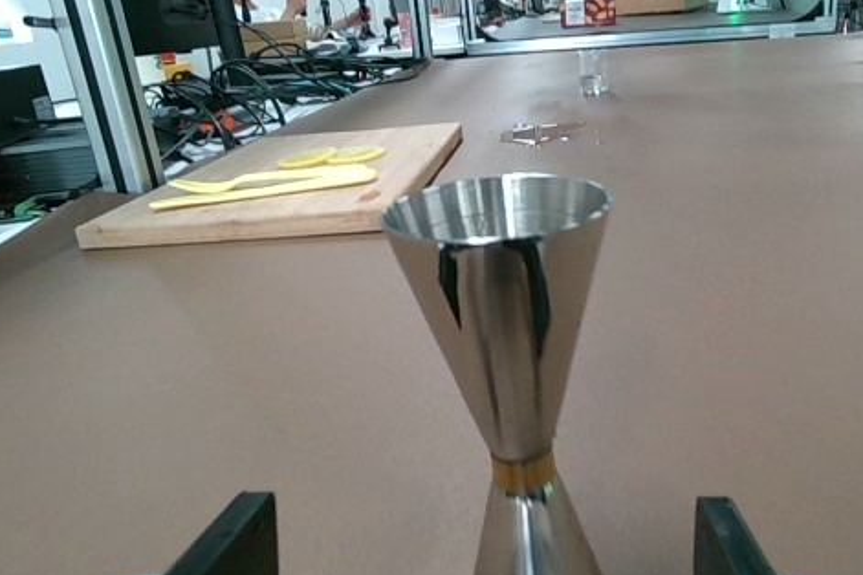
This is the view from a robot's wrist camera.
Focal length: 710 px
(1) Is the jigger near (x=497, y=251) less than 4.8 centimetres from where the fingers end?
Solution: No.
